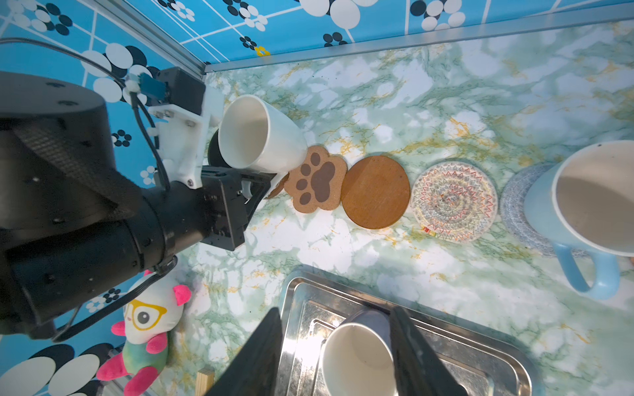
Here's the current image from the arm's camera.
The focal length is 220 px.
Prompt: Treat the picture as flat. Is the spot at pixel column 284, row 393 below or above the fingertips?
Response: below

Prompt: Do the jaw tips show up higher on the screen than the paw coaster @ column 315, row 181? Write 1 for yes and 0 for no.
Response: 0

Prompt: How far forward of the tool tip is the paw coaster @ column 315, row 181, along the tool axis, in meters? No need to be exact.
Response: 0.30

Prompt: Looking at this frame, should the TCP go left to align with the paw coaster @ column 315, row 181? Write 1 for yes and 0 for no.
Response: 1

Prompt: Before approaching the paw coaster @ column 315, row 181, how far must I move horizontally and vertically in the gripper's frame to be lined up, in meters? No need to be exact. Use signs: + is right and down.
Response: -0.03, 0.07

